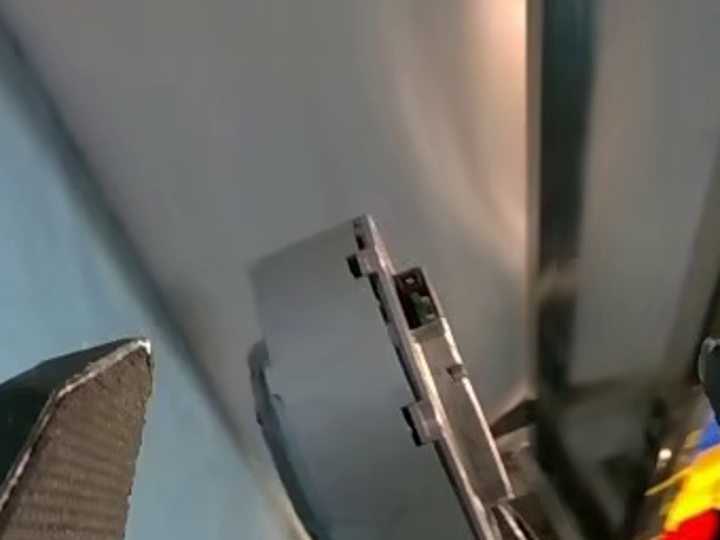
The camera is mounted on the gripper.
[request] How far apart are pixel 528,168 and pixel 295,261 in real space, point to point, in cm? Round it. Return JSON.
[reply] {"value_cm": 69}
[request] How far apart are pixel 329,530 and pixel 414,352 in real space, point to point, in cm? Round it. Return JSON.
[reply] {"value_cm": 3}
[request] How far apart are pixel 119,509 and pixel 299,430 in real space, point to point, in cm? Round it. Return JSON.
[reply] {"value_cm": 3}
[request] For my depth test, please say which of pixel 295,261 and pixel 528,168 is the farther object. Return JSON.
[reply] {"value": "pixel 528,168"}
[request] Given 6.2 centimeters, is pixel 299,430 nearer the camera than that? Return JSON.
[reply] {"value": false}
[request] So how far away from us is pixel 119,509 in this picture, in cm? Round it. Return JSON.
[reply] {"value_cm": 10}
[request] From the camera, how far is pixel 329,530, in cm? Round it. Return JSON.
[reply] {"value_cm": 13}
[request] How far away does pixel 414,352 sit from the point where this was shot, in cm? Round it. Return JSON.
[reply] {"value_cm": 12}
